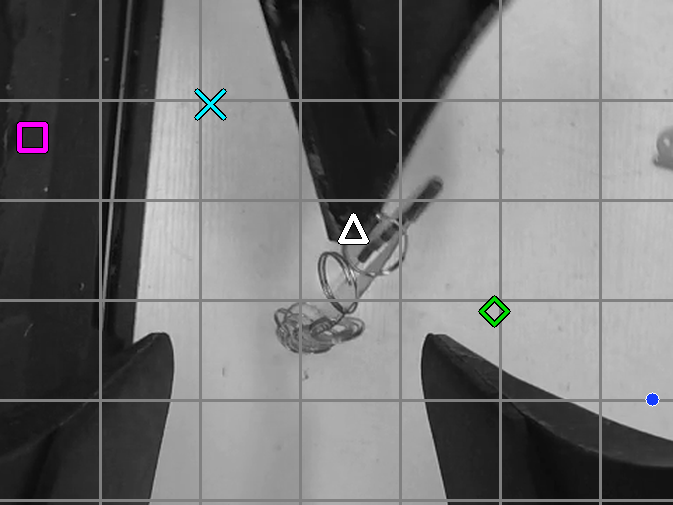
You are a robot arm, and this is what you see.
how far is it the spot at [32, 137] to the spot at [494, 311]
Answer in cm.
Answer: approx. 30.7 centimetres
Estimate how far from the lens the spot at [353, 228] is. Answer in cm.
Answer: approx. 18.4 centimetres
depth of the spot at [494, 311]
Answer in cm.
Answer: approx. 35.3 centimetres
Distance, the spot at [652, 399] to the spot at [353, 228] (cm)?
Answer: approx. 28.4 centimetres
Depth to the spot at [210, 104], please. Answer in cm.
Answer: approx. 34.5 centimetres
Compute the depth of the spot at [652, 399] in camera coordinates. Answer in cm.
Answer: approx. 36.0 centimetres
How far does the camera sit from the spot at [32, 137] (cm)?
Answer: approx. 33.1 centimetres
